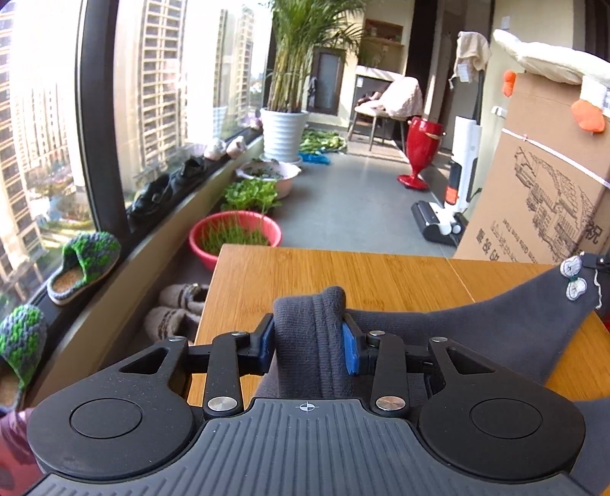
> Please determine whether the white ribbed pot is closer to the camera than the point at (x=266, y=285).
No
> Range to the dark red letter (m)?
Not found
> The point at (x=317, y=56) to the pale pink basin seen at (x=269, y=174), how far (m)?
2.60
